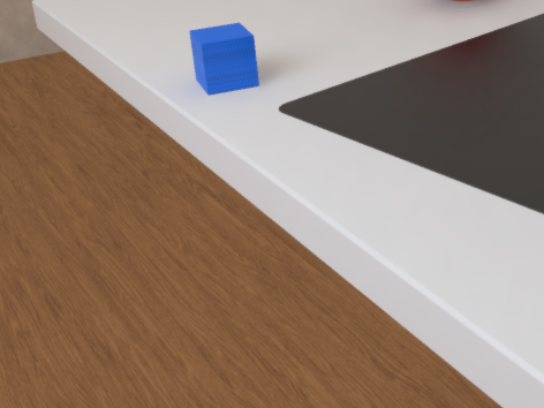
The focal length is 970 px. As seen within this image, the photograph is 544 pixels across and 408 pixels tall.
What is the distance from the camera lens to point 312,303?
172.1 centimetres

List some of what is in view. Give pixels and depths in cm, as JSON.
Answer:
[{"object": "cube", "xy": [224, 58], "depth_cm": 65.1}]

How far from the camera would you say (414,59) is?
689 millimetres

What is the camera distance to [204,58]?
64.7cm

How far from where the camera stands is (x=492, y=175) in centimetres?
50.5

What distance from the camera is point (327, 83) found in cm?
65.9

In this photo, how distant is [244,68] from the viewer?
0.658 m
